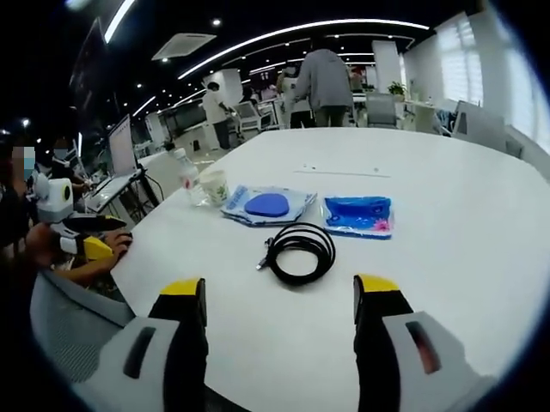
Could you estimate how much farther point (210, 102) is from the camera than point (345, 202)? 2803 millimetres
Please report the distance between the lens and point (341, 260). 271 millimetres
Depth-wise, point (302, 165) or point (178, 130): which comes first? point (302, 165)
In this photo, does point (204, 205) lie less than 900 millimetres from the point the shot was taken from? yes
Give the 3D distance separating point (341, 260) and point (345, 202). 114 millimetres
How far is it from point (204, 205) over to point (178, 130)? 5599 millimetres
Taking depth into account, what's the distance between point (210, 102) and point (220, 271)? 3797 millimetres
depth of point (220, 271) 297 millimetres
